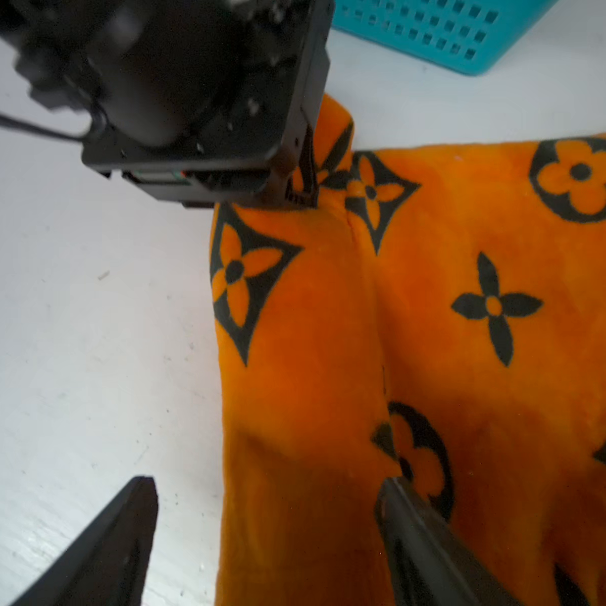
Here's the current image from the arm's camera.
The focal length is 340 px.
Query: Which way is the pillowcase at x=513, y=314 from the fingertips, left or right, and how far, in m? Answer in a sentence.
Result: I need to move sideways to line up with the pillowcase at x=513, y=314, and the move is 0.139 m right.
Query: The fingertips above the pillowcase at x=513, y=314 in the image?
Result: No.
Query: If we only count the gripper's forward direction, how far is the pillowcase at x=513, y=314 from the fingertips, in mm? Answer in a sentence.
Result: Along the tool axis, the pillowcase at x=513, y=314 sits beyond the tool tip by 105 mm.
